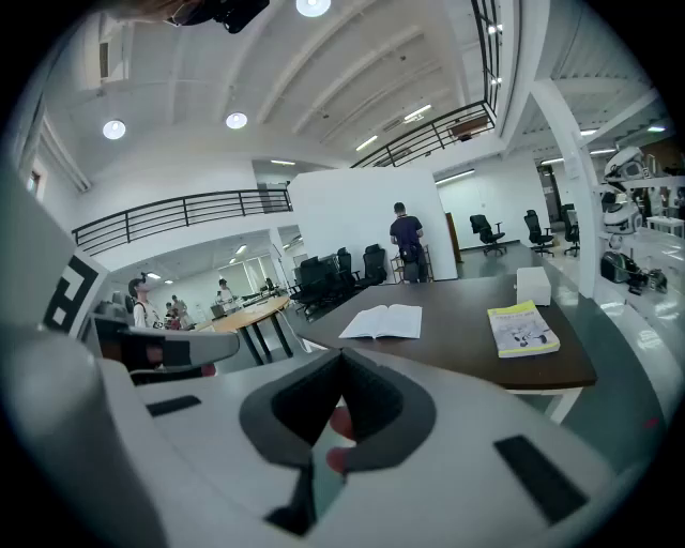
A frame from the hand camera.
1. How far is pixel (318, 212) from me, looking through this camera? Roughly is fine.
Close to 14 ft.
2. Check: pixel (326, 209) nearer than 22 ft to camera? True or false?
true
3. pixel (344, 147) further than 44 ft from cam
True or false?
false
